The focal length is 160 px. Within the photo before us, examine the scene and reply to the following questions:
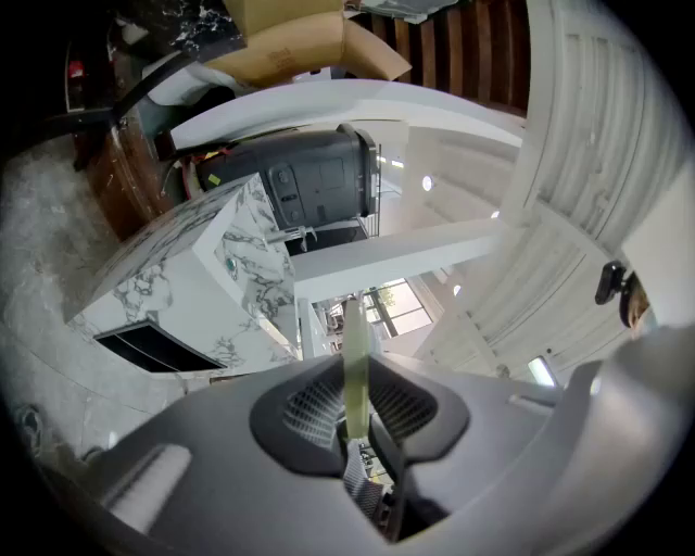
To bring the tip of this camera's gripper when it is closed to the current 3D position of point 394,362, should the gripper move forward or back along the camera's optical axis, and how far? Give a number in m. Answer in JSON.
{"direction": "back", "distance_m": 0.019}

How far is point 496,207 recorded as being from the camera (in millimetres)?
3399

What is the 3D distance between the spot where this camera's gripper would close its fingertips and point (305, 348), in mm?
699

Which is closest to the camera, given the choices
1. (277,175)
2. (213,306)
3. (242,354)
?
(213,306)

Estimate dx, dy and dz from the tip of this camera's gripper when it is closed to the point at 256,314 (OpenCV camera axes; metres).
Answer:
(-0.178, 0.016, 0.163)

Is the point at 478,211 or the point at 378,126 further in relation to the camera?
the point at 478,211

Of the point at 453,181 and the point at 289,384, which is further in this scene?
the point at 453,181

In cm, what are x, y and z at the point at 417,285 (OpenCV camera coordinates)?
(298.0, 36.2, 686.1)

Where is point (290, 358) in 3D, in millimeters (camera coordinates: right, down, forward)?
(-164, 229, 413)

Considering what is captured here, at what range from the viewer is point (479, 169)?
11.582ft

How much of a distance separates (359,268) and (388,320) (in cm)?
588.9

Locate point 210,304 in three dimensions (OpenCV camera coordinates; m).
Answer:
(-0.213, 0.043, 0.204)

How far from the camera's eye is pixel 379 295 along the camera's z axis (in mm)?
6929

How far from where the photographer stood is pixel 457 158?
13.126 ft

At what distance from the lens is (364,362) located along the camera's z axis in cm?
10.2

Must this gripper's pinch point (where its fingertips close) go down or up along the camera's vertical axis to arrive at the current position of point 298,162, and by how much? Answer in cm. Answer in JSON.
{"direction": "up", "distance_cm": 59.8}

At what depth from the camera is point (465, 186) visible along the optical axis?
13.944 ft

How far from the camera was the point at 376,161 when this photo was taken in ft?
2.369

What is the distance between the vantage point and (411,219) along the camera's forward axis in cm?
586.3

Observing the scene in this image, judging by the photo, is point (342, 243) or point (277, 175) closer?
point (277, 175)

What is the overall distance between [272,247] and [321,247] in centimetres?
60.1

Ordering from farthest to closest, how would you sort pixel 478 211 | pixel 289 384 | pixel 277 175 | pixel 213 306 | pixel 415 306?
pixel 415 306 > pixel 478 211 > pixel 277 175 > pixel 213 306 > pixel 289 384

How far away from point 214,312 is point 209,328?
0.200ft

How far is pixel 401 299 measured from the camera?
680.2 cm

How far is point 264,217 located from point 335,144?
0.511 metres

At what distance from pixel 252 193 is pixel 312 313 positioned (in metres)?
0.693

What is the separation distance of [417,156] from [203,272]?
20.471ft
